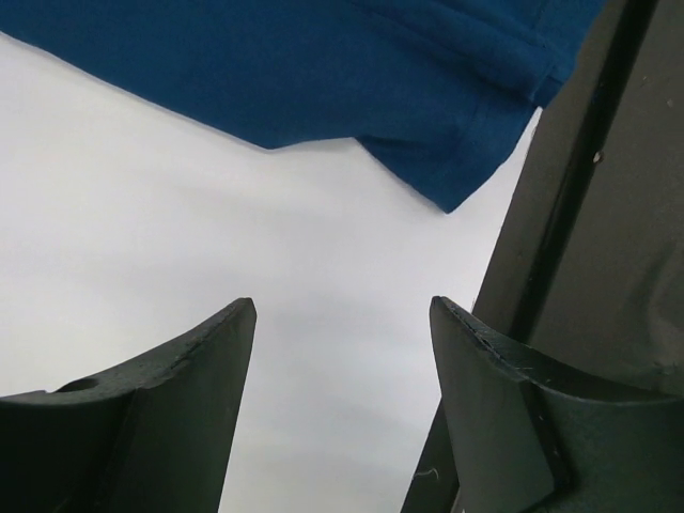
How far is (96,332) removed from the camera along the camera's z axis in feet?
0.960

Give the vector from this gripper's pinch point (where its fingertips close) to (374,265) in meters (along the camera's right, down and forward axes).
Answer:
(0.020, -0.014, 0.110)

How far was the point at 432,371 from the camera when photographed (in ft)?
0.878

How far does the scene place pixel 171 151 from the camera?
26.0cm

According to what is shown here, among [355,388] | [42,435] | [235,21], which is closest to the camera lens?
[42,435]

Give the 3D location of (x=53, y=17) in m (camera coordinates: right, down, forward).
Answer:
(-0.169, -0.139, 0.240)

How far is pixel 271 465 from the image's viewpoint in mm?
297

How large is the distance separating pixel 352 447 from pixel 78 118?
280 mm

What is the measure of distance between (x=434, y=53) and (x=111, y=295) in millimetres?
256

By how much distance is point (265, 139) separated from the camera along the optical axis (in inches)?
9.75

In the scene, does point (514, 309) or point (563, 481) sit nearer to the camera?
point (563, 481)

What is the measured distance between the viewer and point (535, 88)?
20.9 centimetres

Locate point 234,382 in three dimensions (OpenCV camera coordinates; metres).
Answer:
(-0.033, 0.037, 0.125)

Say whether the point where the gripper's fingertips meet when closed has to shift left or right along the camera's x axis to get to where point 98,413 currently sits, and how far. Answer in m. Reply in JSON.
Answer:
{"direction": "left", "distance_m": 0.032}

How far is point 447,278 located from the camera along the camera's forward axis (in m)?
0.255

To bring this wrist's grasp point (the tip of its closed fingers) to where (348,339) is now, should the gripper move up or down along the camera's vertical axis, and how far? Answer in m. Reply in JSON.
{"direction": "down", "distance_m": 0.034}

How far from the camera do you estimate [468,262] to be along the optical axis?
0.251 meters

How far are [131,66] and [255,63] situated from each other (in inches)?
2.99

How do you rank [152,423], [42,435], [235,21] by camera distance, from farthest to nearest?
[235,21]
[152,423]
[42,435]

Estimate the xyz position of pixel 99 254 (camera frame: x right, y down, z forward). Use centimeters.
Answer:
(-16.6, -0.3, 28.0)

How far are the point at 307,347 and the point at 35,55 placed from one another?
24.9 cm

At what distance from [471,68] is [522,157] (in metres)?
0.057

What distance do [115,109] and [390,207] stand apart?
181 millimetres

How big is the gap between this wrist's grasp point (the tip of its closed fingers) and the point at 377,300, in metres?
0.116

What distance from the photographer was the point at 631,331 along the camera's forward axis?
244 millimetres

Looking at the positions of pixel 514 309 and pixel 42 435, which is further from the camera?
pixel 514 309

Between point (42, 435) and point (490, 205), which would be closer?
point (42, 435)
